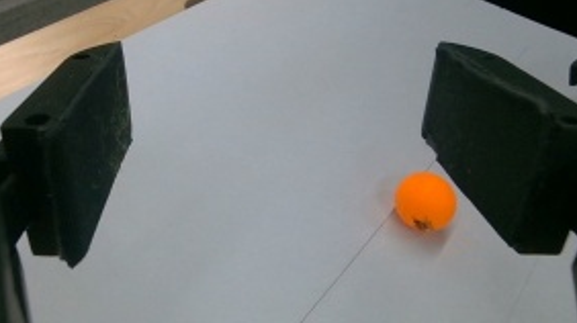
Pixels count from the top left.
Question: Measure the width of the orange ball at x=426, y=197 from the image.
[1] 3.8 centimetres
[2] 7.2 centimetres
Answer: [1] 3.8 centimetres

